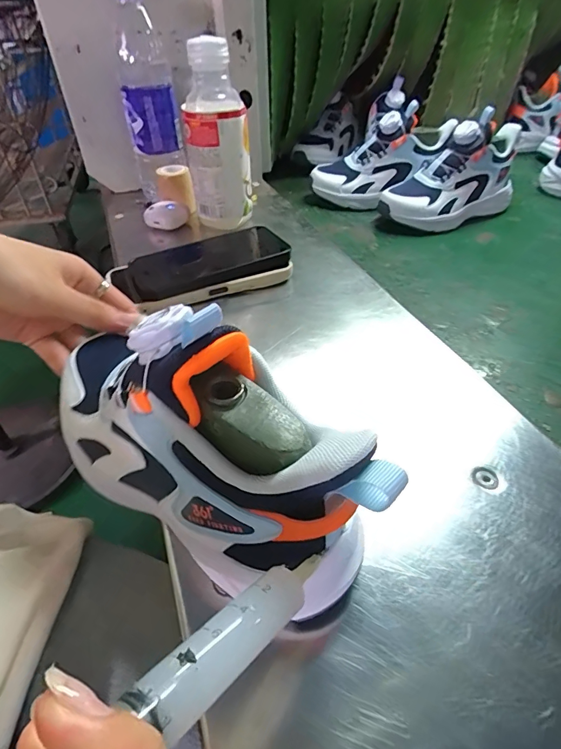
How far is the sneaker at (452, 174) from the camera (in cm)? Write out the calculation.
Edge pixels: (407, 227), (519, 125)
Real size across the line of sight ≈ 21.1 cm
Size in pixels = √((519 - 407)² + (227 - 125)²) = 151 px
Focal length ≈ 420 px
Distance from the camera = focal length × real size / size in pixels = 420 × 21.1 / 151 = 58.7 cm
